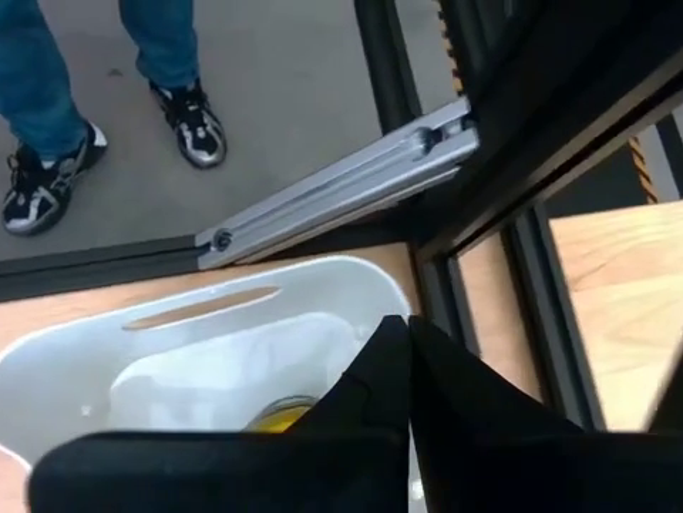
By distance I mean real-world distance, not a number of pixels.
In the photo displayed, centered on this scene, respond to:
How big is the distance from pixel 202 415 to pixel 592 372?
0.202 m

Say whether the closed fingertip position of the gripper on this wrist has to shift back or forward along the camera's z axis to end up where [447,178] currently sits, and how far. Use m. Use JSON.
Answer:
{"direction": "forward", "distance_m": 0.064}

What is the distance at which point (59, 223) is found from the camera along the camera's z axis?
3.276 feet

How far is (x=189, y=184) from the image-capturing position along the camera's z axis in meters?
1.051

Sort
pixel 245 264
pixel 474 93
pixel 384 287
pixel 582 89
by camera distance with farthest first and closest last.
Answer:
pixel 245 264 > pixel 384 287 > pixel 474 93 > pixel 582 89

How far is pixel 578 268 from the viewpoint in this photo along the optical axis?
256 mm

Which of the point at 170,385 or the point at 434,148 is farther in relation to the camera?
the point at 170,385

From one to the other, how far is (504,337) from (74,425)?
20.1cm

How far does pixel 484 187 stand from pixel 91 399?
0.579ft

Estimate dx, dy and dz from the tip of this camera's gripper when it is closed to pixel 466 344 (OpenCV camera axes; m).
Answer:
(0.045, 0.023, 0.113)

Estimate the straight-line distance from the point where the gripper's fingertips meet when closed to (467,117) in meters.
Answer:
0.085

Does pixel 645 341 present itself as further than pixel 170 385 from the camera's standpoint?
Yes

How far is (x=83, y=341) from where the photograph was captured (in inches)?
6.59

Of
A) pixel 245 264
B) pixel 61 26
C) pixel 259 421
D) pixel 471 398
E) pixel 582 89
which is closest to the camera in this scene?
pixel 471 398

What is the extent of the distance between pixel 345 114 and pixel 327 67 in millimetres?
138

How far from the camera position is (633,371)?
245 millimetres

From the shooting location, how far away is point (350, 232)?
0.243 m

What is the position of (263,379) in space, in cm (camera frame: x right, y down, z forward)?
(-3.7, 5.8, 22.0)

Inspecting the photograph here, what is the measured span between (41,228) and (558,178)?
1056 mm

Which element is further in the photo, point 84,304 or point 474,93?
point 84,304

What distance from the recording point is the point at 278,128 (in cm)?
111.3

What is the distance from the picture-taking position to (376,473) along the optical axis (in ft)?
0.111

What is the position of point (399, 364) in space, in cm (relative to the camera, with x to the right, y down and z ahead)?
(1.0, 1.8, 7.8)

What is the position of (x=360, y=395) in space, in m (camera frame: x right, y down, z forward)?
(0.003, 0.020, 0.067)

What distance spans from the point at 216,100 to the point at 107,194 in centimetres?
33.0

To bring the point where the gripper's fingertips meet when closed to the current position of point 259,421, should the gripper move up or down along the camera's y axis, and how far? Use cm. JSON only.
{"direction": "down", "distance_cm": 5.4}

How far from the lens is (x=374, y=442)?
1.36 inches
